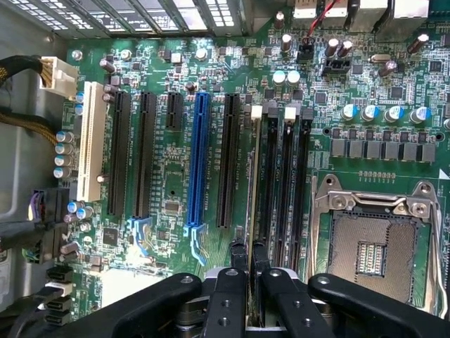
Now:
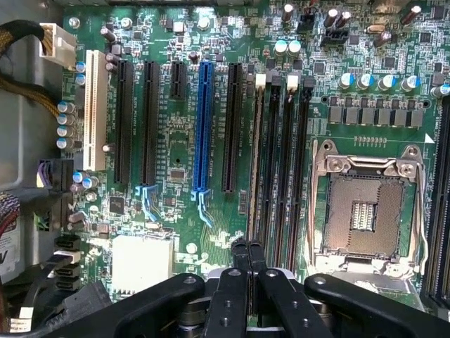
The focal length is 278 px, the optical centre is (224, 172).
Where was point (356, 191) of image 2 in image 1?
[362, 231]
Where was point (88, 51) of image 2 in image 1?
[86, 83]
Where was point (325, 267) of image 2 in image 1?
hidden
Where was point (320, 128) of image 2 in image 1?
[322, 161]
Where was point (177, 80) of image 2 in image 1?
[172, 111]
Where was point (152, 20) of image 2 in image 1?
[151, 51]
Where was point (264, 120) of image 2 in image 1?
[261, 153]
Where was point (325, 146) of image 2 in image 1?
[328, 181]
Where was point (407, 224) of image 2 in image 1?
[422, 270]
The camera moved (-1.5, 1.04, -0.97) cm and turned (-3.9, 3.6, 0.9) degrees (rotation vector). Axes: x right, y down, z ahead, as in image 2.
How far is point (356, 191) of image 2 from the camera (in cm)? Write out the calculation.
Match in image 1: (362, 231)
Lens distortion: small
With the camera's turn undone = (362, 231) rotated by (3.9, -3.6, -0.9) degrees = (340, 208)
Shift in y = 208 - 191 = 17 px
Pixels from centre = 208 - 172 = 36 px
Depth = (focal length * move down - pixels from centre * move ahead) / shift = (278 * 1.04 - 36 * (-0.97)) / 17 = (289.12 - (-34.92)) / 17 = 324.04 / 17 = 19.1 cm
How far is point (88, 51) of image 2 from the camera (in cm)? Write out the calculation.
Match in image 1: (86, 83)
Lens distortion: small
With the camera's turn undone = (86, 83) rotated by (3.9, -3.6, -0.9) degrees = (58, 61)
Shift in x = 58 - 88 = -30 px
Pixels from centre = 58 - 224 = -166 px
Depth = (focal length * move right - pixels from centre * move ahead) / shift = (278 * (-1.5) - (-166) * (-0.97)) / (-30) = (-417 - 161.02) / (-30) = -578.02 / (-30) = 19.3 cm
